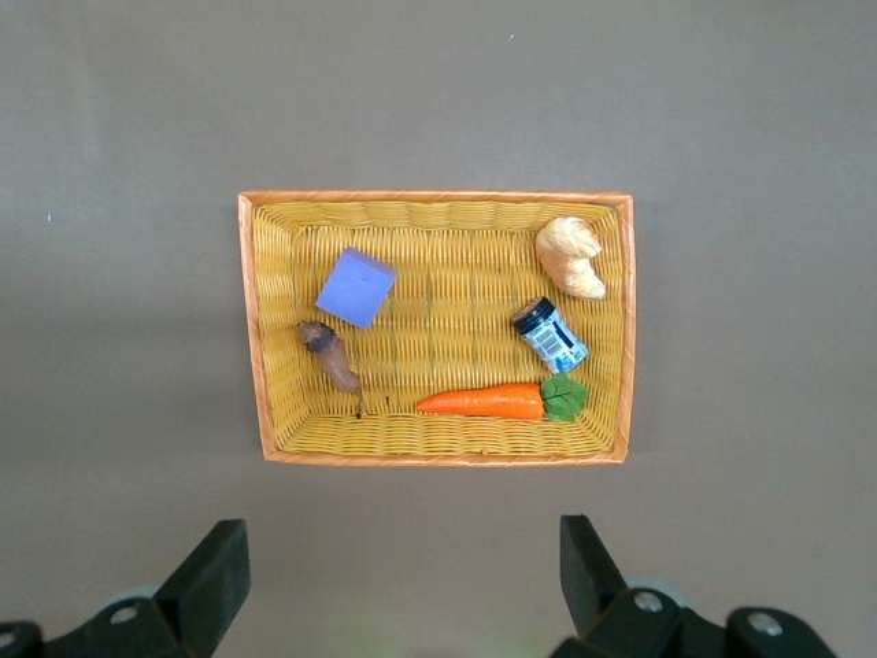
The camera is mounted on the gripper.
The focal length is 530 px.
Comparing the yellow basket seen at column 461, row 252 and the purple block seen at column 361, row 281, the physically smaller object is the purple block.
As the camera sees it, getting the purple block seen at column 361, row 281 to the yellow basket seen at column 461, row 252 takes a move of 10.3 cm to the right, 3.7 cm up and 5.5 cm forward.
